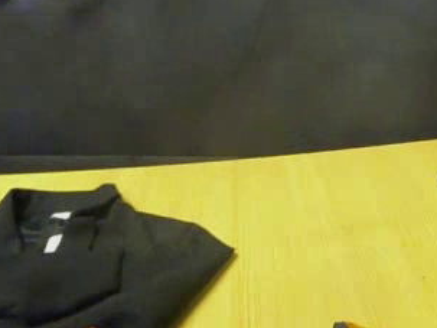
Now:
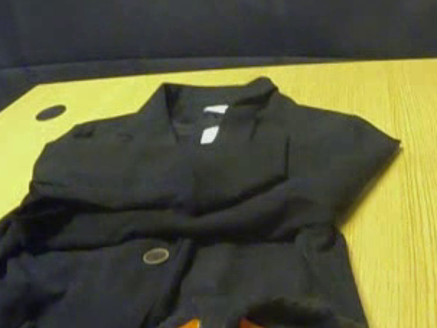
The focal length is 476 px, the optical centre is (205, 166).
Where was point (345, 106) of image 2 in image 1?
[185, 212]
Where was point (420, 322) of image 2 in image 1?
out of view
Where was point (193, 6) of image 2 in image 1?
[47, 102]
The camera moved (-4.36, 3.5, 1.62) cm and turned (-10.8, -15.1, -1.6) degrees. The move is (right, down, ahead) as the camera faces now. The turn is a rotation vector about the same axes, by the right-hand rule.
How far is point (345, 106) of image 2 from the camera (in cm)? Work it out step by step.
Same point in image 1: (185, 212)
Lens distortion: too large to triangulate
Estimated depth ≈ 58.3 cm
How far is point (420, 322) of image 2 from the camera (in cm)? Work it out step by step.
Same point in image 1: out of view, so can't triangulate
Estimated depth ≈ 26.3 cm
